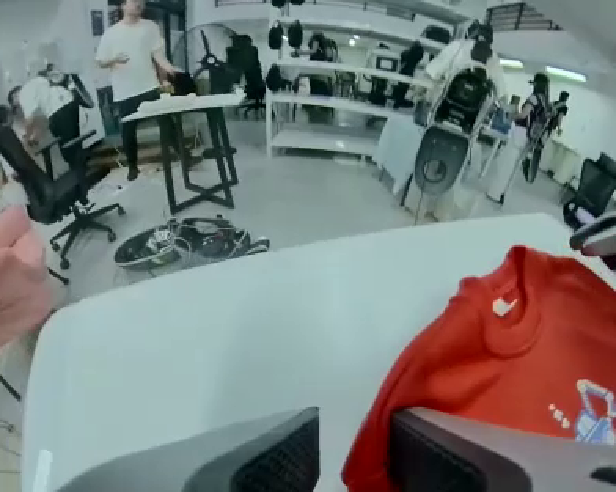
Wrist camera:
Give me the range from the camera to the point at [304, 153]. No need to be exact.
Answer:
289 centimeters
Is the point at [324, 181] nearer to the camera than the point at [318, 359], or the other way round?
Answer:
the point at [318, 359]
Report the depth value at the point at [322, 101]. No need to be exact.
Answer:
236 centimeters
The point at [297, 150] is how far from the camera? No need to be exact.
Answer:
298 centimeters
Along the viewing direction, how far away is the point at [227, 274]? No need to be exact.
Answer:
20 centimeters
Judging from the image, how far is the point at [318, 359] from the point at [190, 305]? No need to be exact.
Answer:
10 centimeters
